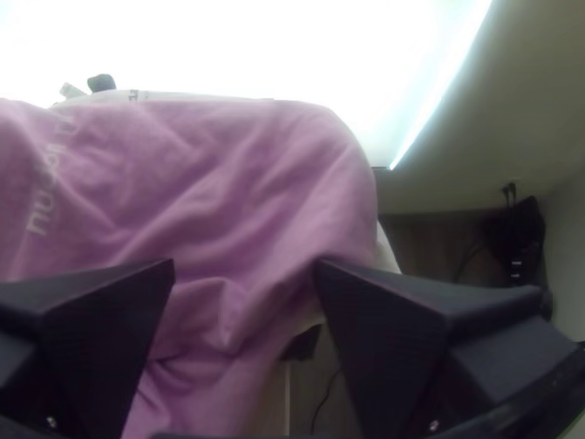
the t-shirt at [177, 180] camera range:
15 centimetres
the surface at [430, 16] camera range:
31 centimetres
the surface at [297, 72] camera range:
42 centimetres
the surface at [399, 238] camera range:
117 centimetres
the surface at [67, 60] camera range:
31 centimetres
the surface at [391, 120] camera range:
54 centimetres
